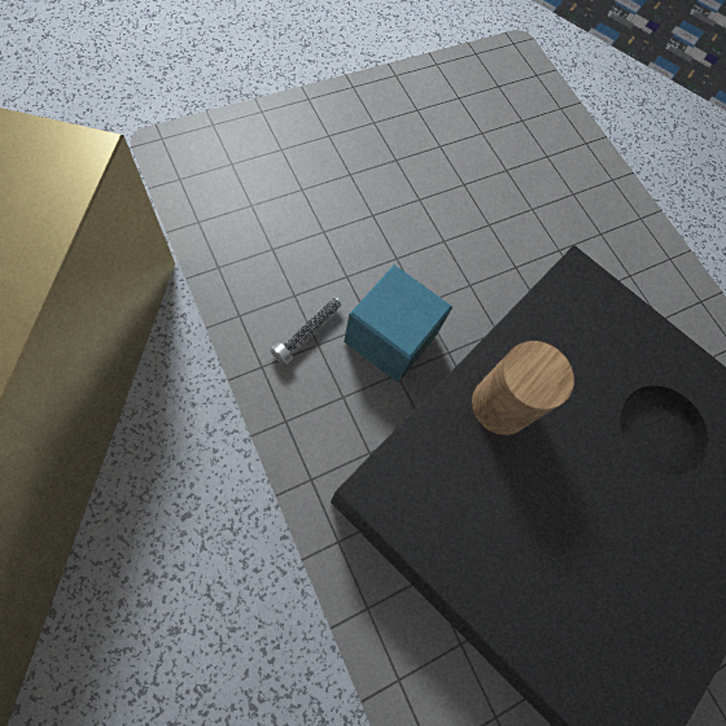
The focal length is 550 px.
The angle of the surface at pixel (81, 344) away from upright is 0°.
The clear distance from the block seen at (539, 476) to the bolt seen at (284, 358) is 61 millimetres.
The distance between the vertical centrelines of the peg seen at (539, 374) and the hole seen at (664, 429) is 74 millimetres.
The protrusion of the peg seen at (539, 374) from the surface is 40 millimetres.
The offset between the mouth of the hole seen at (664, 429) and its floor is 8 millimetres.
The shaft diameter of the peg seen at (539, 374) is 27 millimetres.
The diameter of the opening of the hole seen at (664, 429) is 41 millimetres.
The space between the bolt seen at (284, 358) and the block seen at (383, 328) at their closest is 13 millimetres.
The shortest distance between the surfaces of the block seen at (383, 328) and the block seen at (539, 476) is 17 millimetres.
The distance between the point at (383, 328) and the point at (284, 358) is 52 millimetres.
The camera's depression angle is 68°.
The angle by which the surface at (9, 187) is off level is 0°.
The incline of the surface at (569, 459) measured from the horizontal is 0°.
